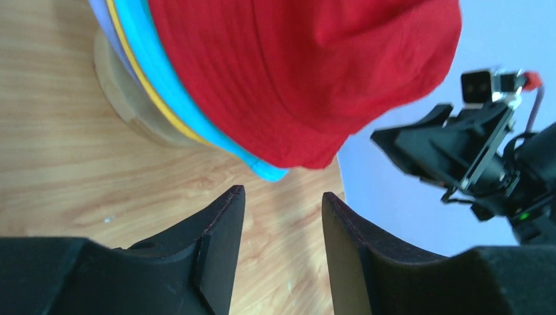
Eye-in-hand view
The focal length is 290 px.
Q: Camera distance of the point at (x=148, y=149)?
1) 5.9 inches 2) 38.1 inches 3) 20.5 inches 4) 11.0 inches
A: 4
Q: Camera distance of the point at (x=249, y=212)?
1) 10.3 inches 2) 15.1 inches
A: 2
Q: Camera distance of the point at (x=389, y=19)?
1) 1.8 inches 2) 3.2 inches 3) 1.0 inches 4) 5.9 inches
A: 4
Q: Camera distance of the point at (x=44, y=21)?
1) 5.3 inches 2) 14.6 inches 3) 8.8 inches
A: 3
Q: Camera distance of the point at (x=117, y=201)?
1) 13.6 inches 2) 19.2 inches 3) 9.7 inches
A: 3
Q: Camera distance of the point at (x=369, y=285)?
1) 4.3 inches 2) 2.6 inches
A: 2
